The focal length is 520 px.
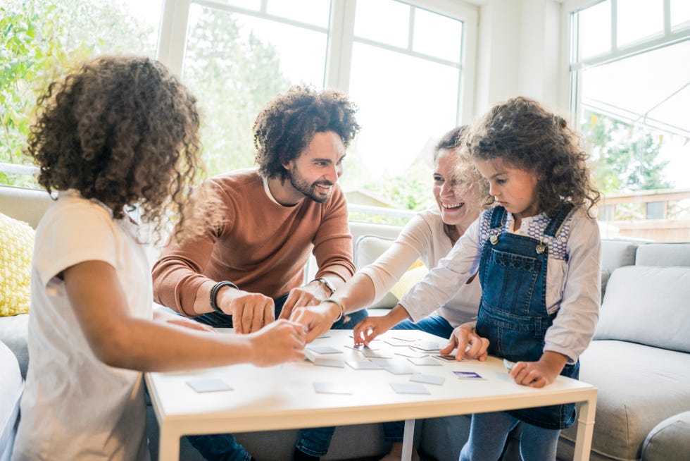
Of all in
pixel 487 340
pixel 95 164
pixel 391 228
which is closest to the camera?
pixel 95 164

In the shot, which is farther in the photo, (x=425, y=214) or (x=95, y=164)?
(x=425, y=214)

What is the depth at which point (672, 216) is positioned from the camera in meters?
3.11

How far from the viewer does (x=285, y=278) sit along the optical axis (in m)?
1.78

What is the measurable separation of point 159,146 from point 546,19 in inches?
149

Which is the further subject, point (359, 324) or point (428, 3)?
point (428, 3)

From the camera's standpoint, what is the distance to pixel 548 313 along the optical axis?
123cm

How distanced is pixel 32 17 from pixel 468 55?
301 cm

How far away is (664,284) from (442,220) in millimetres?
1060

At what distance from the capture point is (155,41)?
10.3ft

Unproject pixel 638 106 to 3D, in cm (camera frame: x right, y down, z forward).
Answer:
(193, -81, 340)

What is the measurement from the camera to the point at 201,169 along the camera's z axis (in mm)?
1085

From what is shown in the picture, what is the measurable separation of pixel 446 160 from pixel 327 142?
1.30ft

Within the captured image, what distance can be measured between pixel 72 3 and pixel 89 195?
2.65 metres

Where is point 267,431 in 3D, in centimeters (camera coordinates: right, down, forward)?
(-23, 59, 152)

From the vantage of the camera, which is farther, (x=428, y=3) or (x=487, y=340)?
(x=428, y=3)

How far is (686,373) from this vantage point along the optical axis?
1632mm

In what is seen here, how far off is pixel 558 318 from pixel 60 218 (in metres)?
1.00

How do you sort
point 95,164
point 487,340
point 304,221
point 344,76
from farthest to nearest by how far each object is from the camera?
point 344,76 → point 304,221 → point 487,340 → point 95,164

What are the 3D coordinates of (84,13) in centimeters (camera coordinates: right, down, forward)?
(-149, -123, 296)

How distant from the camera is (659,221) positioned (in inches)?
125

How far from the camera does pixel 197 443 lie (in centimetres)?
131

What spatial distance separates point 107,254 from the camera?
0.77 meters
